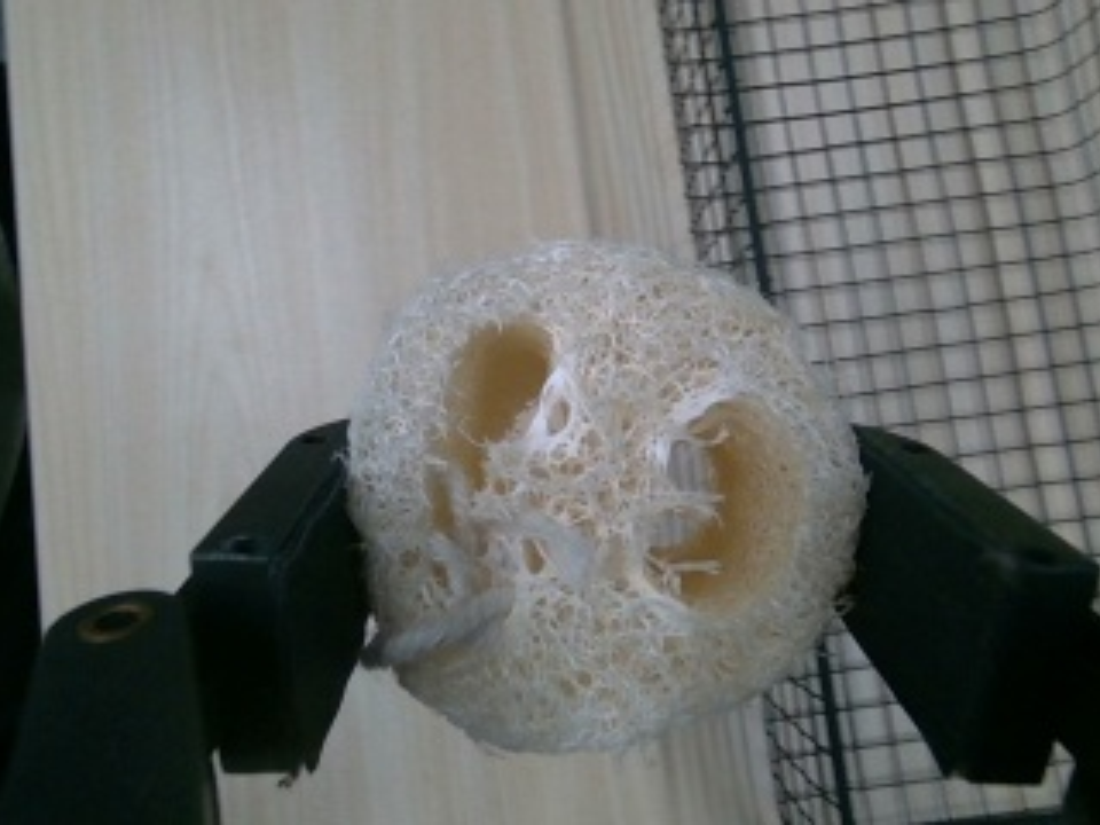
is the loofah sponge located at (606, 489) over 13 centimetres wide Answer: no
Report the depth value at the loofah sponge located at (606, 489). Reply in plain English. Answer: Around 7.2 centimetres.
